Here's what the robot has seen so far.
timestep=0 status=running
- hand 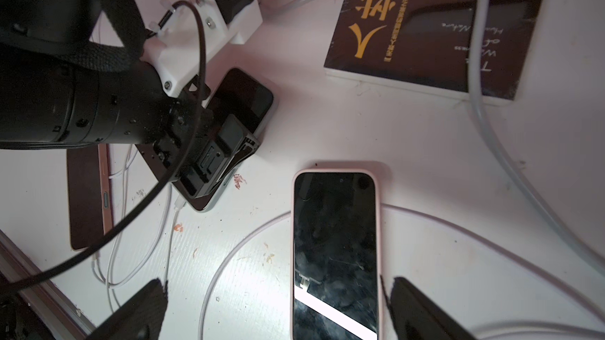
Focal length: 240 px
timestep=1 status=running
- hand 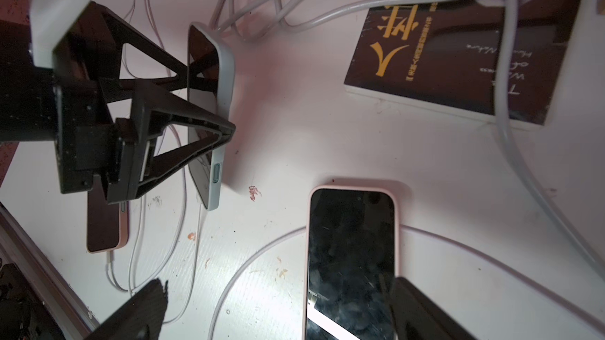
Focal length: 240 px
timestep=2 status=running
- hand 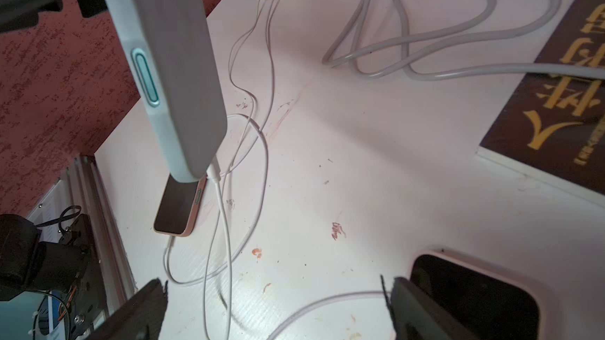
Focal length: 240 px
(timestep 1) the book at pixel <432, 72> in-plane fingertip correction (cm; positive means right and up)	13.3, 5.9
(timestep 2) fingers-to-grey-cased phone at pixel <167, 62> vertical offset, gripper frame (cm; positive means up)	7.8
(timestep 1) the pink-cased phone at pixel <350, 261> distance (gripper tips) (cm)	12.4
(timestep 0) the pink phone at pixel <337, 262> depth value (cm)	20.0
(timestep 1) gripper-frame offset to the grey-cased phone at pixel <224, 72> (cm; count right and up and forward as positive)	-3.4, 6.5, 10.2
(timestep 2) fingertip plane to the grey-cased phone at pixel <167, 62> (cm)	4.0
